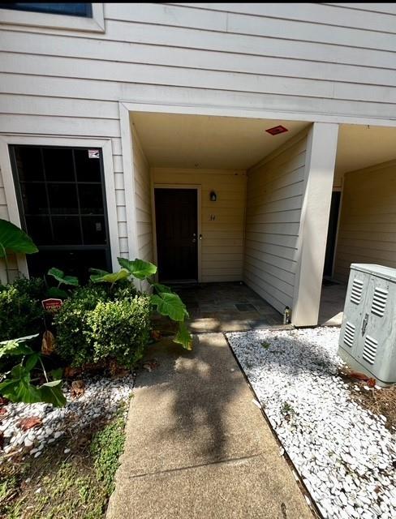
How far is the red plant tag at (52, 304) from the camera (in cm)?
208.8
